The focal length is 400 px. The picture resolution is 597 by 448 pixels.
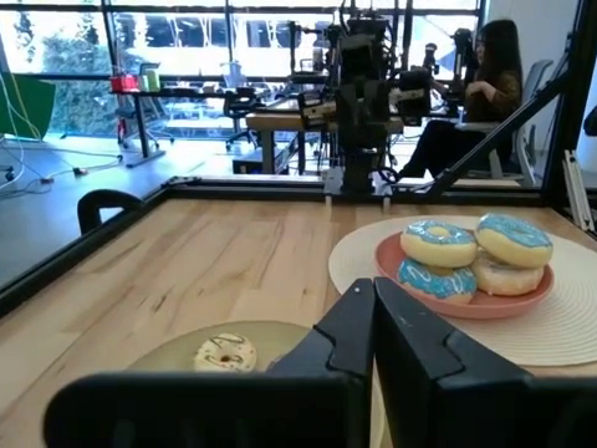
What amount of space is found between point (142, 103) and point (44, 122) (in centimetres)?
94.9

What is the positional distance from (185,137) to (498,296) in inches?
180.17

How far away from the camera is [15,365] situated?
1.197ft

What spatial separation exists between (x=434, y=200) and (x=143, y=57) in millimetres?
4208

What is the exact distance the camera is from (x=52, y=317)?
430mm

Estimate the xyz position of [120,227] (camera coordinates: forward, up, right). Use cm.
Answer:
(64.4, -0.5, -27.1)

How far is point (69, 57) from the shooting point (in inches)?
171.36

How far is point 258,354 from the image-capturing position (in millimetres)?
349

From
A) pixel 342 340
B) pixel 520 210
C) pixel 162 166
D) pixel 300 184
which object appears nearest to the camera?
pixel 342 340

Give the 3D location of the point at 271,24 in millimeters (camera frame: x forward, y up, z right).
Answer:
(3879, 1899, -245)

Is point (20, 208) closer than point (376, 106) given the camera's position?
No

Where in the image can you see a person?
(493, 75)

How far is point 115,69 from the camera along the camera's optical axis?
4273 mm

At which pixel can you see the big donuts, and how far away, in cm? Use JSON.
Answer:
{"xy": [469, 254], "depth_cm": 40.6}

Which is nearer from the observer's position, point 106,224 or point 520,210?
point 106,224

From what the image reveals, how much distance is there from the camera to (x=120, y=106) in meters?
4.507

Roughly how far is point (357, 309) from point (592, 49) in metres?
0.779

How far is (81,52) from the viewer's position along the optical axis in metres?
4.315

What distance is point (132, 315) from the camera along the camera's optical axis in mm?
429
